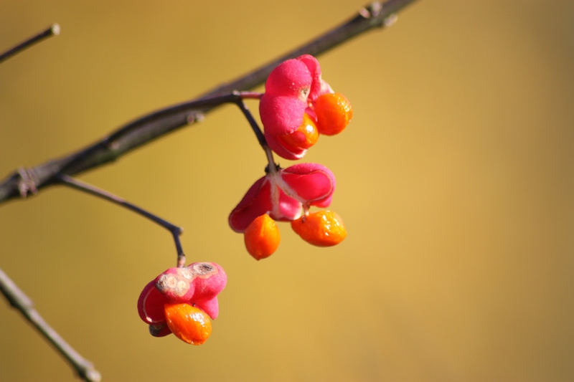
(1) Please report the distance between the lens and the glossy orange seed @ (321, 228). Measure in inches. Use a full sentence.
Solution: The depth of the glossy orange seed @ (321, 228) is 3.6 inches.
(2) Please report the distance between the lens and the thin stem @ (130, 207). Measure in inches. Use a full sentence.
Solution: The depth of the thin stem @ (130, 207) is 4.1 inches.
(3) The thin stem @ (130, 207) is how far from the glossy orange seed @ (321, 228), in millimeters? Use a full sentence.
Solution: The distance from the glossy orange seed @ (321, 228) to the thin stem @ (130, 207) is 27 millimeters.
